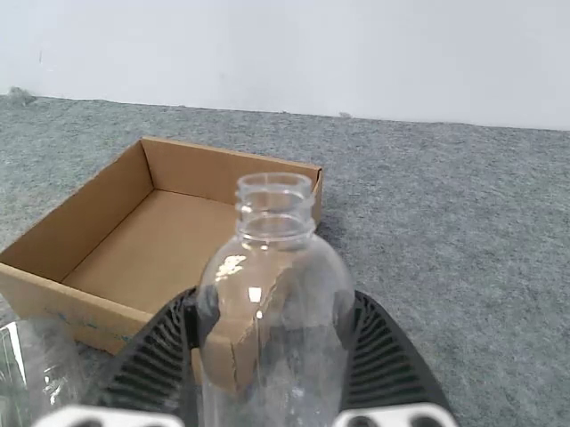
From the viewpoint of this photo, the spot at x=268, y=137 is 0.420 m away.
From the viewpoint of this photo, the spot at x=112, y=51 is 0.456 m away.
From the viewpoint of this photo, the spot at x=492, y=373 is 0.223 m away.
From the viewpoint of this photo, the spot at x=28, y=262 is 0.247 m away.
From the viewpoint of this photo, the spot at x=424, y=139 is 0.406 m away.
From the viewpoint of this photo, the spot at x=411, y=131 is 0.419 m away.
